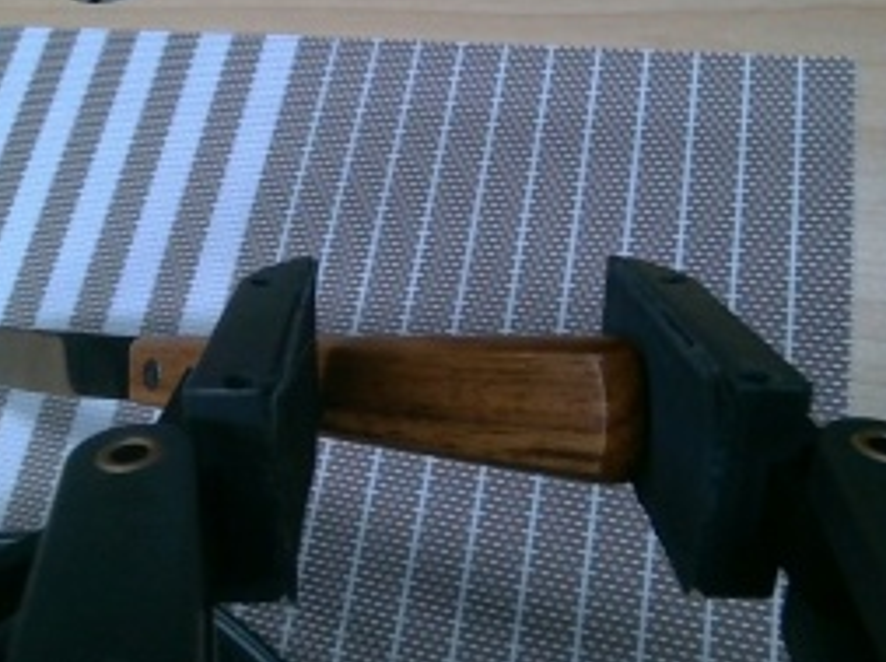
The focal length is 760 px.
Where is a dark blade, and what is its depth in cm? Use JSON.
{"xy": [61, 362], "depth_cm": 18.8}
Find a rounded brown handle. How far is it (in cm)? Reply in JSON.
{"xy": [509, 401], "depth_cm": 9.2}
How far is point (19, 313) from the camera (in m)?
0.218
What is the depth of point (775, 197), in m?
0.185
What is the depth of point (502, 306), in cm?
18.9
